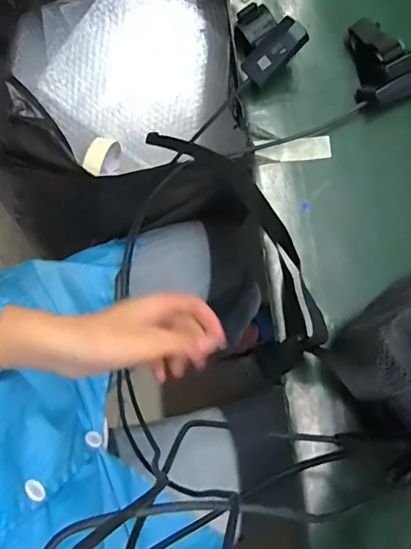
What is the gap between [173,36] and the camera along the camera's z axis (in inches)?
23.07

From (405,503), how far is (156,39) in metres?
0.570

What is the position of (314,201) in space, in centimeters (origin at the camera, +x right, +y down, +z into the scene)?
(10.8, -7.4, 47.5)

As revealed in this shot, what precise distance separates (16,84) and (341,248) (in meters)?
0.444

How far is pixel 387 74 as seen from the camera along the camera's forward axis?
0.450 meters

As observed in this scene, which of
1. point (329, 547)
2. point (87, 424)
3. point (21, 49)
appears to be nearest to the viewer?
point (87, 424)

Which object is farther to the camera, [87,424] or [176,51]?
[176,51]

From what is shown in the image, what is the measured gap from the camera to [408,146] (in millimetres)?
498

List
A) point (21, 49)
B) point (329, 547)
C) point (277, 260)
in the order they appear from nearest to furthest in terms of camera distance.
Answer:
1. point (277, 260)
2. point (329, 547)
3. point (21, 49)

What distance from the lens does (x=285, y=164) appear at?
1.555ft

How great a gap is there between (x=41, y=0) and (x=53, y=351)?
553mm

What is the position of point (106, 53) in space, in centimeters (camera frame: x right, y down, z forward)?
(-12.9, -28.9, 58.2)

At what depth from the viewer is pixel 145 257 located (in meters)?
0.639

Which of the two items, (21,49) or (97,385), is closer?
(97,385)

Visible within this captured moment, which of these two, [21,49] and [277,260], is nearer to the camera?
[277,260]

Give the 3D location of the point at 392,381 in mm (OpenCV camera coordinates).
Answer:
(130, 72, 354)

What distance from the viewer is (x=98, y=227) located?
65.3 centimetres

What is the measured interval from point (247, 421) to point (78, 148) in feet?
1.385

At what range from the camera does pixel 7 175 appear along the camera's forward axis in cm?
69.0

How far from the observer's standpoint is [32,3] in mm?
666

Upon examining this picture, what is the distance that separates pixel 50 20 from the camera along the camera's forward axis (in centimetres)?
64.2

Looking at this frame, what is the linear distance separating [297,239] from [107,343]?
0.668 feet

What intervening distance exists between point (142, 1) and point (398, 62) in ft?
1.073
